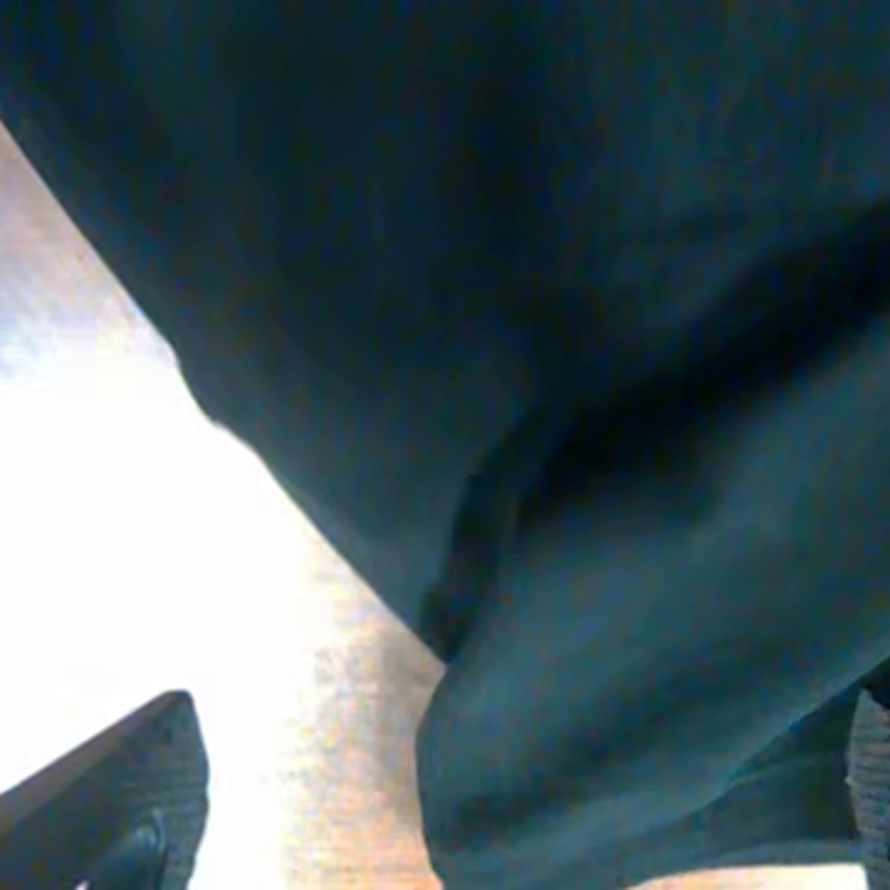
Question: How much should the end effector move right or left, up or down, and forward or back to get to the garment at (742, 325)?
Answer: Right 3.0 cm, up 3.8 cm, forward 3.8 cm

